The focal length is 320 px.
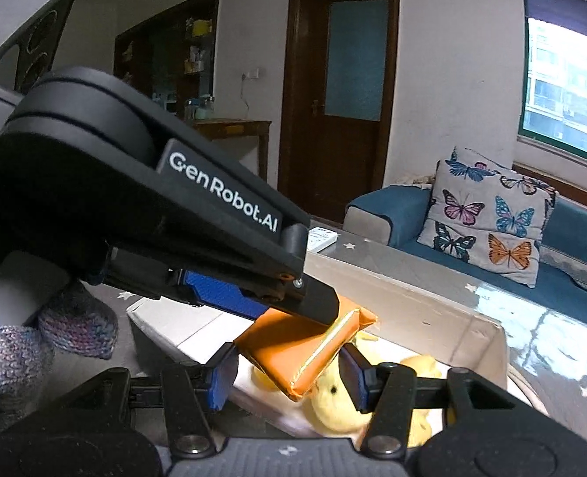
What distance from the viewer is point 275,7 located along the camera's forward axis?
6.769 feet

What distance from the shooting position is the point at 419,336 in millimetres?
297

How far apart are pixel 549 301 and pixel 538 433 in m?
1.42

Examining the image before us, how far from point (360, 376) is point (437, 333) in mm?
225

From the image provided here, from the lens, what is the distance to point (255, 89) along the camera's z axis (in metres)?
2.41

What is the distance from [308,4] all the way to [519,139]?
1794 millimetres

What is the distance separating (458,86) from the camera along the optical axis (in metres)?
1.57

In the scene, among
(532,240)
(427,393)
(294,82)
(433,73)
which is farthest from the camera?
(294,82)

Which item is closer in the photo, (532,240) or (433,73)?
(532,240)

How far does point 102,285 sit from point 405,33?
206.0cm

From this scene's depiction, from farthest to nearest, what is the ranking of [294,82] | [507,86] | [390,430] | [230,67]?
[230,67] > [294,82] > [507,86] > [390,430]

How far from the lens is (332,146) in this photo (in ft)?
7.78

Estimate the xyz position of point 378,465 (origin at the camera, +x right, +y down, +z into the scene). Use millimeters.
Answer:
(16, 40, 47)

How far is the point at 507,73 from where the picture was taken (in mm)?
1376

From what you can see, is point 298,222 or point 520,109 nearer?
point 298,222

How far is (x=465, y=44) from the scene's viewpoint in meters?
1.45

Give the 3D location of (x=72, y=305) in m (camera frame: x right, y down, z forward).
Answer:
(-0.067, 0.019, 0.081)

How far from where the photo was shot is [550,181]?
156.3 centimetres

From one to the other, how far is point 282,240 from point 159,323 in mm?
215

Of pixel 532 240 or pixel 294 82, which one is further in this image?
pixel 294 82

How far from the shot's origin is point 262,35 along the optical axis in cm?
221.4

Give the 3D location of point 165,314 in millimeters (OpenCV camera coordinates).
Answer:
(-111, 64, 262)

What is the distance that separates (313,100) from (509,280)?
190.2cm
